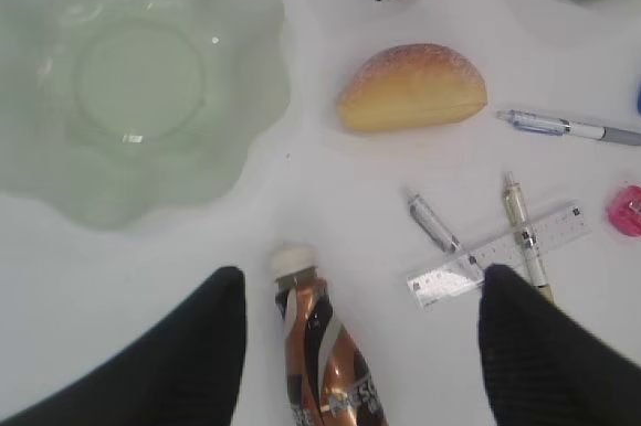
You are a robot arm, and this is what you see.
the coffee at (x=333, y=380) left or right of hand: left
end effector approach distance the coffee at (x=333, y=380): 17.3 centimetres
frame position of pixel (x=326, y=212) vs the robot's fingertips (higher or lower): higher
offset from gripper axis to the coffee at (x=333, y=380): left by 1.7 centimetres; down by 18.1 centimetres
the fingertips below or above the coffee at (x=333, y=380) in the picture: above
